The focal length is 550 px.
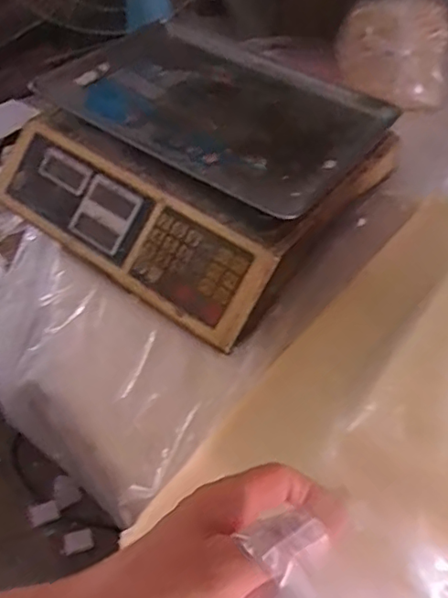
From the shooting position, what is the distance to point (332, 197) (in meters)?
0.537

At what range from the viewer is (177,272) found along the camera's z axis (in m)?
0.515

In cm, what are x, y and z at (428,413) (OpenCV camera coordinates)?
(11.4, 6.4, 30.5)

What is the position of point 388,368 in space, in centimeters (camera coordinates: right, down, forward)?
(10.3, 4.4, 34.3)

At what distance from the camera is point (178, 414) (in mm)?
454

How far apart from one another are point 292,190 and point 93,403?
26.2 cm

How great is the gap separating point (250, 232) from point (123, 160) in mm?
158

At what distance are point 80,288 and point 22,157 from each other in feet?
0.579

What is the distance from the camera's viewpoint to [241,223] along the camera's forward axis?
504 millimetres

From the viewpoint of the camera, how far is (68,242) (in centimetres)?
56.7

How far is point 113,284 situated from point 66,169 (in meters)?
0.140

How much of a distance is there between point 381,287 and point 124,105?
13.02 inches

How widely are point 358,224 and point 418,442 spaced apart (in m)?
0.339

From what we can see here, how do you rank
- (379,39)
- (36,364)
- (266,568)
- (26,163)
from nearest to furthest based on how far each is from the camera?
(266,568) < (36,364) < (26,163) < (379,39)

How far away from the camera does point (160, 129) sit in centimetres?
55.9

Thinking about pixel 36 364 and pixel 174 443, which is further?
pixel 36 364

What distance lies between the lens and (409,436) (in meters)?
0.301

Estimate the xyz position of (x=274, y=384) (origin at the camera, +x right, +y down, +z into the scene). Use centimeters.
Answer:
(4.3, 7.2, 45.9)

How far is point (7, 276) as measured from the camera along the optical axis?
25.00 inches

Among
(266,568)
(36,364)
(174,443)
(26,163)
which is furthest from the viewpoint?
(26,163)

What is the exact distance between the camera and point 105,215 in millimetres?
554

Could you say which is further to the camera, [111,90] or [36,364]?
[111,90]
